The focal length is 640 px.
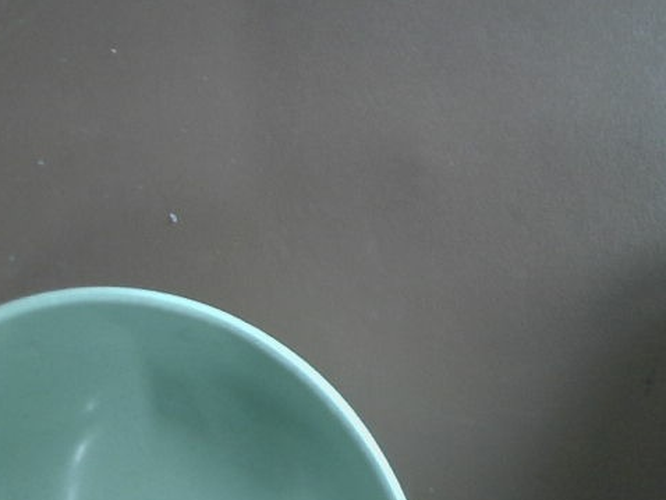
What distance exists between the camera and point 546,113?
0.590 feet

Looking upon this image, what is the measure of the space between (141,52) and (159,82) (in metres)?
0.011

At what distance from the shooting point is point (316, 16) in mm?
189

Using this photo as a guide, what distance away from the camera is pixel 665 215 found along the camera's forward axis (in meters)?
0.174

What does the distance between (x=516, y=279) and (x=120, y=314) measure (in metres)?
0.109

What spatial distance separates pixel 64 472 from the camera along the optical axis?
0.594 feet

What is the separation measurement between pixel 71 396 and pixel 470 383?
11.0 centimetres

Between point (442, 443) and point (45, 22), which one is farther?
point (45, 22)

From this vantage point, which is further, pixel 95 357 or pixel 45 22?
pixel 45 22

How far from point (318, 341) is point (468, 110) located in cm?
7.9

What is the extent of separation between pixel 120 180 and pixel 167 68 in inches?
1.43

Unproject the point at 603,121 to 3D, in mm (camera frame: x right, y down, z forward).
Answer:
(75, -36, 178)

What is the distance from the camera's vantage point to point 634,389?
0.568 feet

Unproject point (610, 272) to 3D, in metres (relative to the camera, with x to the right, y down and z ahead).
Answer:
(0.076, 0.006, 0.175)

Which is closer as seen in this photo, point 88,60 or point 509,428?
point 509,428

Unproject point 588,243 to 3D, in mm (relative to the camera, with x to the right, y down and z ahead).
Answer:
(71, -2, 177)

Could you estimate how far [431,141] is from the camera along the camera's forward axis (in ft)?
0.601

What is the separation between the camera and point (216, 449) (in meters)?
0.181

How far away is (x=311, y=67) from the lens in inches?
7.42

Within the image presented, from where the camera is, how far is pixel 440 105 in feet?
0.602

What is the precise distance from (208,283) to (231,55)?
68 millimetres
